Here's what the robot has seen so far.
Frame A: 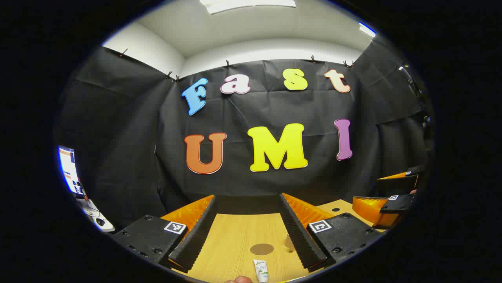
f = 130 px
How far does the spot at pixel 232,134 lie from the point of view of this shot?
751 millimetres
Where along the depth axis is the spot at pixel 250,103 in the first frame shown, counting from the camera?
760 millimetres
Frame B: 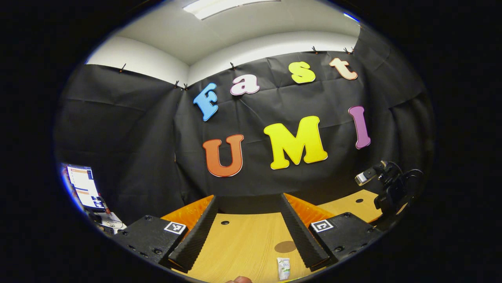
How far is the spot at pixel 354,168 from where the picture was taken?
575 millimetres
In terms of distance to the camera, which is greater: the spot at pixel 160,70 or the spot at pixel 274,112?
The spot at pixel 160,70
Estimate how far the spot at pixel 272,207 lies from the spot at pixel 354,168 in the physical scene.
589 millimetres
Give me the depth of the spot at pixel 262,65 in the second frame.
813 millimetres
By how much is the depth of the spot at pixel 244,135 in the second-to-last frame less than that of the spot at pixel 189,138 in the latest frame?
135 millimetres
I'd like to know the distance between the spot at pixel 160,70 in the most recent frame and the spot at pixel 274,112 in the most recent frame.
1564 millimetres
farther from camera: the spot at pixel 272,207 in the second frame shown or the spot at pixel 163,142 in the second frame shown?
The spot at pixel 163,142 in the second frame shown
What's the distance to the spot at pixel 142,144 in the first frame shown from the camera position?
658 millimetres
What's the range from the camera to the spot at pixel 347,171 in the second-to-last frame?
630 millimetres
